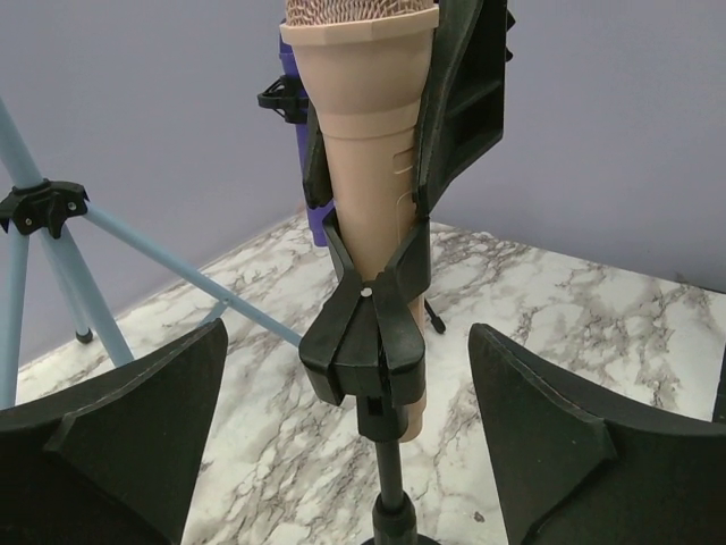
Depth estimate for the tripod mount at pixel <361, 349>, please.
13.9 centimeters
Depth estimate for the beige mic, please.
12.7 centimeters
Sighting down the gripper, is the beige mic within 5 centimeters of that line? Yes or no?
no
Which way is the tripod mount at pixel <361, 349> from the fingertips, left or right, and how far?
right 0.5 centimeters
